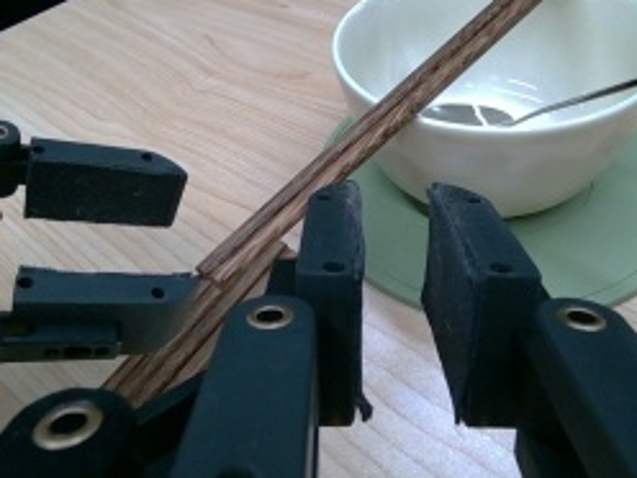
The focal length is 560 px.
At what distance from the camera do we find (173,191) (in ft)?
0.533

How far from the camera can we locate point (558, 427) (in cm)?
6.5

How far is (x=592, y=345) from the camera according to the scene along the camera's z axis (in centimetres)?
6.3

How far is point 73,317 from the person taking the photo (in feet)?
0.406

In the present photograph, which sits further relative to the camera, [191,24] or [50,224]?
[191,24]

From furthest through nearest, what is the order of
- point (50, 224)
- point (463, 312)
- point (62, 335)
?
point (50, 224)
point (62, 335)
point (463, 312)

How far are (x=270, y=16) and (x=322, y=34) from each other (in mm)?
50

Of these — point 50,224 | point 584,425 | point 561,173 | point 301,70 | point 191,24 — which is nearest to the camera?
point 584,425

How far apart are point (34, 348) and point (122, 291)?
0.068ft

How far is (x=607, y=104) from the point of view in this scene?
7.93 inches

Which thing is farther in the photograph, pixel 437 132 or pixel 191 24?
pixel 191 24

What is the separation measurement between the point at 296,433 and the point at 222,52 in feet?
1.119

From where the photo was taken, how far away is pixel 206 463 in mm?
50

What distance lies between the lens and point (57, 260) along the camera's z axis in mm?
253

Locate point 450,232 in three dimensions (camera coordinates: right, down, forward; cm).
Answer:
(2.0, -0.1, 8.3)

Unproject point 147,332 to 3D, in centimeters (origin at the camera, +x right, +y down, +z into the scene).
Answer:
(-4.0, 2.2, 13.4)

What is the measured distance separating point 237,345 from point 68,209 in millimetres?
113

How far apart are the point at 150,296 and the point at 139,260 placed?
12.4 centimetres

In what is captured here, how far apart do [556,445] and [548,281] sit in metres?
0.146

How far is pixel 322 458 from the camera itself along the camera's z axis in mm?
176

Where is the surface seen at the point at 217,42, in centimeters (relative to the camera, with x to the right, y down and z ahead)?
(-6.7, -13.1, 37.0)

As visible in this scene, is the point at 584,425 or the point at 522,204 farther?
the point at 522,204

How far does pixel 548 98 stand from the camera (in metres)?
0.247
